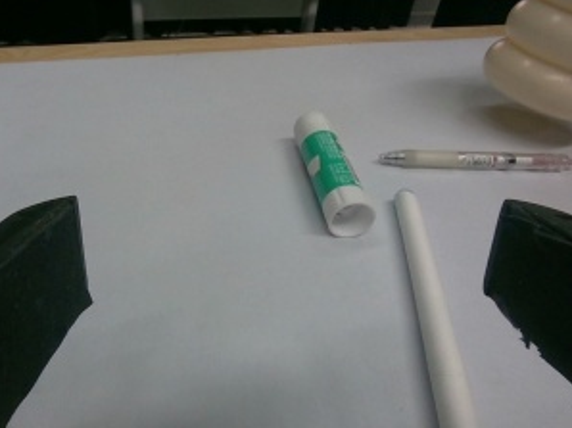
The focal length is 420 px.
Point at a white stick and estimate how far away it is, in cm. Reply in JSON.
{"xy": [444, 365], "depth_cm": 16.0}
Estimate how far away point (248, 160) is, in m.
0.27
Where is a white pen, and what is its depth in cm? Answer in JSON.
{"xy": [405, 158], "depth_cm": 27.9}
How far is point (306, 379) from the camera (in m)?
0.16
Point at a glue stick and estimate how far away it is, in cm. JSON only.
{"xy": [348, 212], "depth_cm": 21.8}
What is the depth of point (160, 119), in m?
0.30
